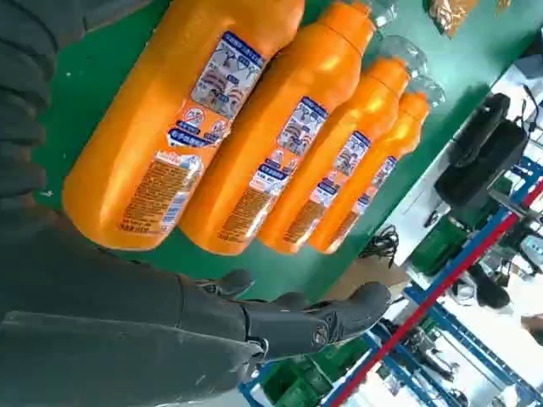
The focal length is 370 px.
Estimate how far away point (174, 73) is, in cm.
23.6
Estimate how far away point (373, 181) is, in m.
0.526
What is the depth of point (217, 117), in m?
0.263
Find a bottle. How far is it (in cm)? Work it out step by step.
Pixel: (363, 119)
Edge pixels: (272, 248), (414, 45)
Apparent size = √((414 − 272)² + (248 − 45)²) = 248 px
Physical size ≈ 28.9 cm
Distance = focal length × physical size / apparent size = 370 × 28.9 / 248 = 43.1 cm
